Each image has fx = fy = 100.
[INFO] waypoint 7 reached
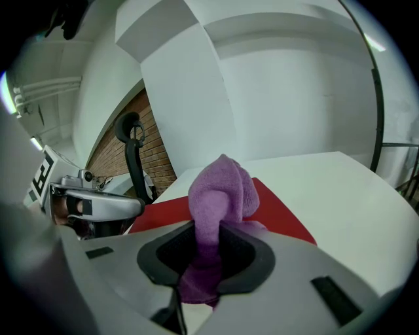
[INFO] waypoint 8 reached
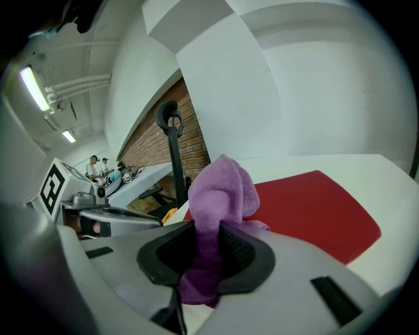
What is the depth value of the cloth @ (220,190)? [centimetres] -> 9.4
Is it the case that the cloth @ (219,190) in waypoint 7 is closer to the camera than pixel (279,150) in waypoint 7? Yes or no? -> Yes
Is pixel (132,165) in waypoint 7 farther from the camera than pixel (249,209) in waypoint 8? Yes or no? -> Yes
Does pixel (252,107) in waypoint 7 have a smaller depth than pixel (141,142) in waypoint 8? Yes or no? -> Yes
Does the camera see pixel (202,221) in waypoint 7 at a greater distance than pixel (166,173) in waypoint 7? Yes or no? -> No
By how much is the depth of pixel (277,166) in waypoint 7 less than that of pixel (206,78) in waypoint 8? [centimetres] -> 5.2
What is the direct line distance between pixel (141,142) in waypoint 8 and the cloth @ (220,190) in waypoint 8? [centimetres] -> 177.8
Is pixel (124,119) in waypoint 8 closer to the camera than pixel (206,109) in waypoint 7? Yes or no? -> No
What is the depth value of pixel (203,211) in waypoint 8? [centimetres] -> 8.6
